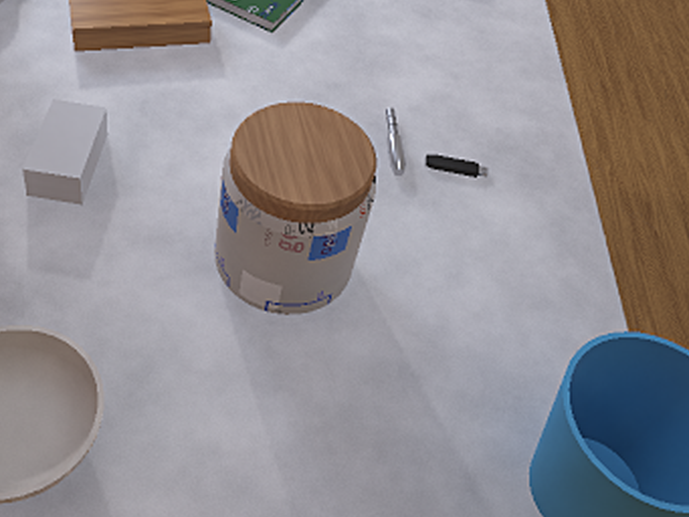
Q: depth of point (467, 219)
[cm] Roughly is fine. Just the number.
A: 58
Q: depth of the cup at (641, 439)
[cm] Roughly is fine. Just the number.
A: 48
Q: depth of point (635, 277)
[cm] Roughly is fine. Just the number.
A: 152
Q: depth of point (457, 277)
[cm] Roughly is fine. Just the number.
A: 55
